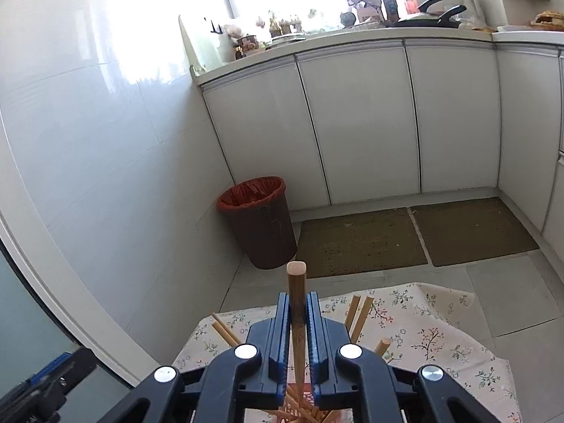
- Moving the cloth seen at (421, 317) the least distance sideways to touch a side border, which border, left or right, would it touch?
a) left
b) right
- b)
- Which border of the frame, left or right, lies furthest from the cloth seen at (421, 317)?
a) left
b) right
- a)
